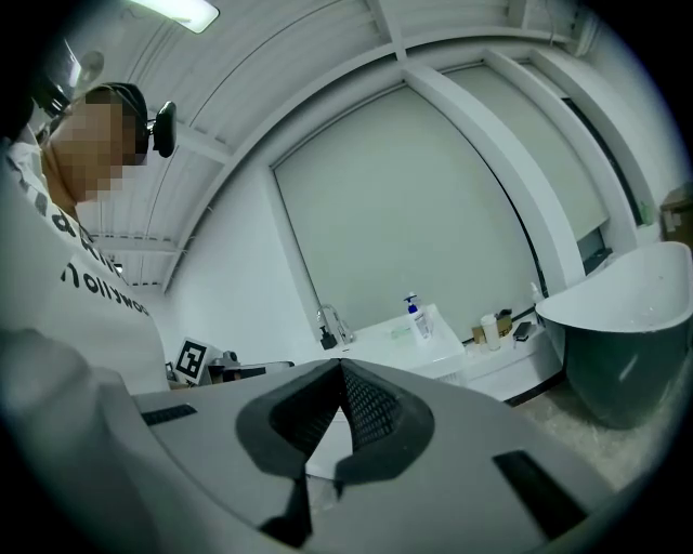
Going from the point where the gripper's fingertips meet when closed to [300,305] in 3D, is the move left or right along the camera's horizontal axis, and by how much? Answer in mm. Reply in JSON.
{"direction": "left", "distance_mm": 289}

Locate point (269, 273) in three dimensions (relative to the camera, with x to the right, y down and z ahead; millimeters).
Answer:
(-574, -44, 1186)

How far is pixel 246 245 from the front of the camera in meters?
1.302

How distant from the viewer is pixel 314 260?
1240 mm

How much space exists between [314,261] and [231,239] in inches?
36.74

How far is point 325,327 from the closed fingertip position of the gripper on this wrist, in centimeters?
88.6

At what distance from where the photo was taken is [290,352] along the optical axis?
1132 millimetres

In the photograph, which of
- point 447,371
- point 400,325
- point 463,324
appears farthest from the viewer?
point 463,324

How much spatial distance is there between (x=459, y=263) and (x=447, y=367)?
0.780 meters

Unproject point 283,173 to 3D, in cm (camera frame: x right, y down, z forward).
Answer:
(-57.8, -99.8, 134.3)

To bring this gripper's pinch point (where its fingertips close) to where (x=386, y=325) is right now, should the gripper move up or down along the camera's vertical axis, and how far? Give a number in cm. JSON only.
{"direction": "down", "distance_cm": 19.7}

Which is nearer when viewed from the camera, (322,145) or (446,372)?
(446,372)

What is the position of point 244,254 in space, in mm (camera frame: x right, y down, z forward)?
(-887, -215, 1316)

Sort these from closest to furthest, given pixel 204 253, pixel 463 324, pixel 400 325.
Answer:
pixel 400 325, pixel 463 324, pixel 204 253

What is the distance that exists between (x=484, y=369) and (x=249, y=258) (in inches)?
70.81

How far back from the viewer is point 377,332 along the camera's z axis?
0.821m

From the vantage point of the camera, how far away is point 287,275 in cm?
111.6

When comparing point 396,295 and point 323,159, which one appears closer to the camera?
point 396,295

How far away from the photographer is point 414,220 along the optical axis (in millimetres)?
959

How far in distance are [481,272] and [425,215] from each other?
1.611 feet

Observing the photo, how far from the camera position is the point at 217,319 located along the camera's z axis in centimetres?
159.9

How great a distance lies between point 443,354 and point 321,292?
3.223ft

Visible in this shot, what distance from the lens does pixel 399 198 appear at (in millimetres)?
985

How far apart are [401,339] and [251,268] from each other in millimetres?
1241

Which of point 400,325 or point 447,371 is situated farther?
point 400,325

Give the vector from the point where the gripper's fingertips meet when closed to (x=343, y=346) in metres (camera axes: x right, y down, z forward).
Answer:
(0.004, 0.317, 0.750)

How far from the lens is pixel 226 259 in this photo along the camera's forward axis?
1.444 m
